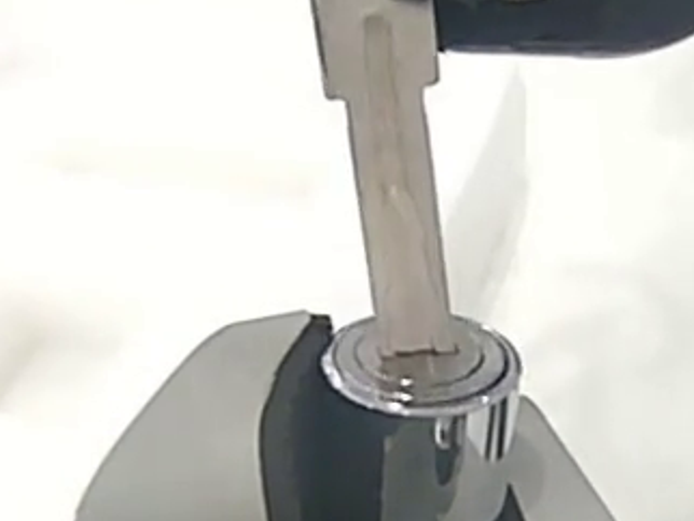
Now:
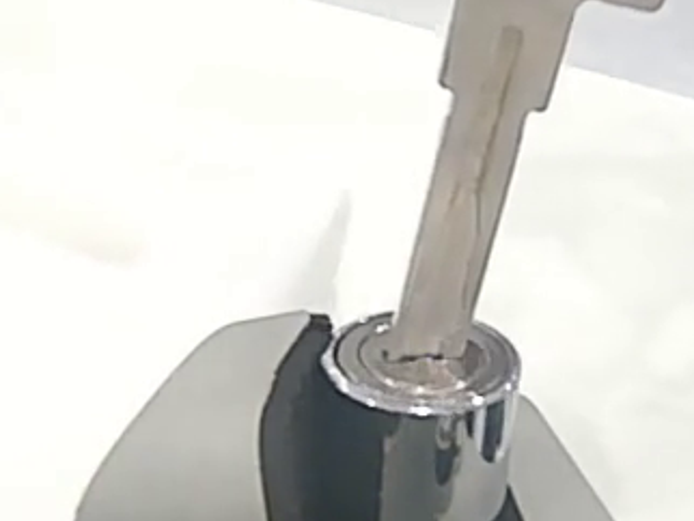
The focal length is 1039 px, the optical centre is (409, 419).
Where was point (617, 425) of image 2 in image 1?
out of view
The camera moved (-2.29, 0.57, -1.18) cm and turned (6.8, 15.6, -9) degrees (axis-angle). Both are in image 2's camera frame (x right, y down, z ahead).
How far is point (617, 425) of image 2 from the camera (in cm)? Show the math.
Same point in image 1: out of view, so can't triangulate
Depth ~ 35.3 cm
